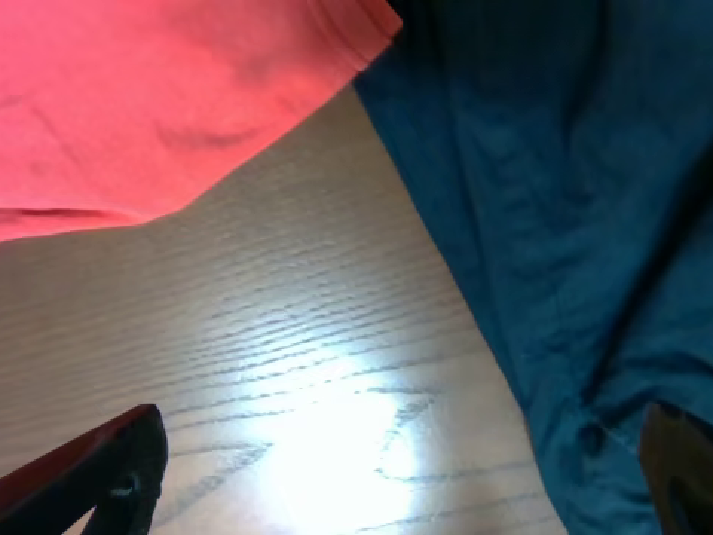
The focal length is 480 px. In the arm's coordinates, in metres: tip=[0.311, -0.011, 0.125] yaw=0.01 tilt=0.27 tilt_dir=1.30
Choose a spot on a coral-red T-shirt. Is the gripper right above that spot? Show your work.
Coral-red T-shirt: pixel (107, 101)
Going straight down, the gripper lands at: (378, 289)
Offset right in the picture ~ -0.115 m
Offset up in the picture ~ 0.084 m
Picture right, in the arm's axes = (cos(yaw), sin(yaw)) = (cos(0.01), sin(0.01)) = (1.000, 0.010)
Picture up, in the arm's axes = (-sin(yaw), cos(yaw)) = (-0.010, 1.000)
Move = offset right * picture right + offset up * picture up = -0.115 * (1.000, 0.010) + 0.084 * (-0.010, 1.000) = (-0.116, 0.083) m
New position = tip + move = (0.311, -0.011) + (-0.116, 0.083) = (0.195, 0.072) m
Distance to move = sqrt((-0.116)**2 + 0.083**2) = 0.143 m
Lined up (within 0.02 m)? 0.143 >= 0.02, so no
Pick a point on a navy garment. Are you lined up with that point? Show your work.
Navy garment: pixel (632, 138)
Going straight down, the gripper lands at: (378, 289)
Offset right in the picture ~ 0.109 m
Offset up in the picture ~ 0.070 m
Picture right, in the arm's axes = (cos(yaw), sin(yaw)) = (cos(0.01), sin(0.01)) = (1.000, 0.010)
Picture up, in the arm's axes = (-sin(yaw), cos(yaw)) = (-0.010, 1.000)
Move = offset right * picture right + offset up * picture up = 0.109 * (1.000, 0.010) + 0.070 * (-0.010, 1.000) = (0.108, 0.071) m
New position = tip + move = (0.311, -0.011) + (0.108, 0.071) = (0.419, 0.060) m
Distance to move = sqrt(0.108**2 + 0.071**2) = 0.129 m
Lined up (within 0.02 m)? 0.129 >= 0.02, so no
